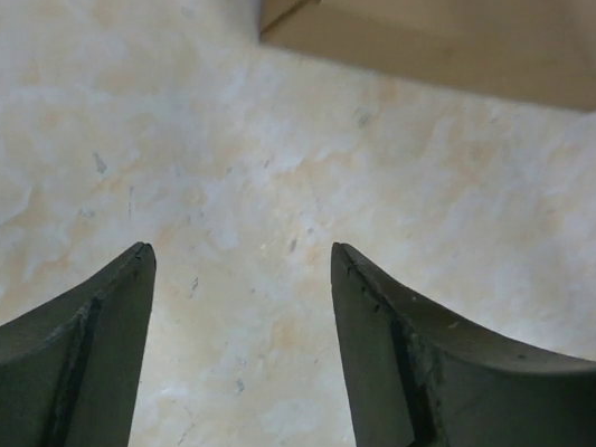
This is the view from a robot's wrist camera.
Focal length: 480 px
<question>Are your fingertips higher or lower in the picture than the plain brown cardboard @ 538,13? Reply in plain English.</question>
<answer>The fingertips are lower in the picture.</answer>
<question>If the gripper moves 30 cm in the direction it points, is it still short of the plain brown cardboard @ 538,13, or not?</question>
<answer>No.</answer>
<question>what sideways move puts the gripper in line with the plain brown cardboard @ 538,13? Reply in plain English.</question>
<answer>The arm's lateral step to align the jaws with the plain brown cardboard @ 538,13 is 0.156 m right.</answer>
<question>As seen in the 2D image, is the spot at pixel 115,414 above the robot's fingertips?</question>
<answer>No.</answer>
